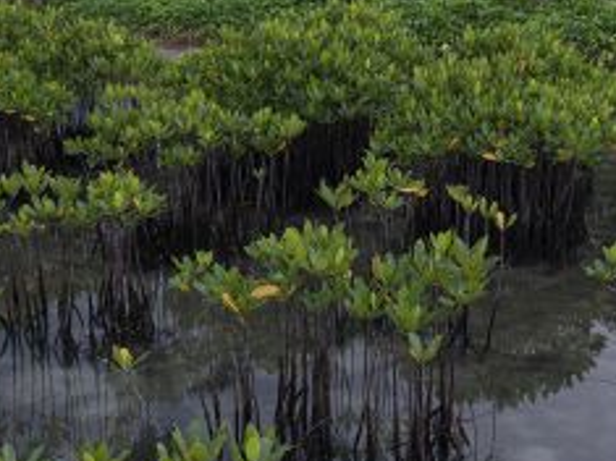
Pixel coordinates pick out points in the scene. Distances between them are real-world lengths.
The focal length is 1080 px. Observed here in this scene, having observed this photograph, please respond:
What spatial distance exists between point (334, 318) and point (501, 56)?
11.7 feet

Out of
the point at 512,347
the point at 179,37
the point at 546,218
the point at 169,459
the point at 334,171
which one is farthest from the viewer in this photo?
the point at 179,37

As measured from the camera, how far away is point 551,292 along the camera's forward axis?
7901mm

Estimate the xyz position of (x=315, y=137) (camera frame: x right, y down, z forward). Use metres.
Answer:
(0.08, -0.83, 9.65)

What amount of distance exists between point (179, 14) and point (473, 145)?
12.4 meters

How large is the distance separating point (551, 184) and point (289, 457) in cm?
369

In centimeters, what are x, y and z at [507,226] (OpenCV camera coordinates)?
(152, -3, 816)

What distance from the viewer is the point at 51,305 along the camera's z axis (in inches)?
309

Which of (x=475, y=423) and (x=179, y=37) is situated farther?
(x=179, y=37)

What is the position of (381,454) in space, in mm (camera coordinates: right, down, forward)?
(387, 1173, 5642)

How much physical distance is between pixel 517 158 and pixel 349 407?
268 centimetres

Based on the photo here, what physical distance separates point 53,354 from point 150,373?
26.9 inches

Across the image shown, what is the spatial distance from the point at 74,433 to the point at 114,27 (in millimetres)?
6274

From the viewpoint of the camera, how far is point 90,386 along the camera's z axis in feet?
21.3

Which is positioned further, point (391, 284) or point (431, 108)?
point (431, 108)

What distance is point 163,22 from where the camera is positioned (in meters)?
19.4

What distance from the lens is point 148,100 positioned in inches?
352

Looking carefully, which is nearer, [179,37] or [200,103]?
[200,103]

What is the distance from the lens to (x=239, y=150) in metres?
8.37

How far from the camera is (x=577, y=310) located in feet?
24.8

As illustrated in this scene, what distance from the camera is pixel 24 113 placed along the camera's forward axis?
9.80m

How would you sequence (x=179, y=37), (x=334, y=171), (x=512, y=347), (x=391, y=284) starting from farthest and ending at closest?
(x=179, y=37)
(x=334, y=171)
(x=512, y=347)
(x=391, y=284)

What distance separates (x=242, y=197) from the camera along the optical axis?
355 inches
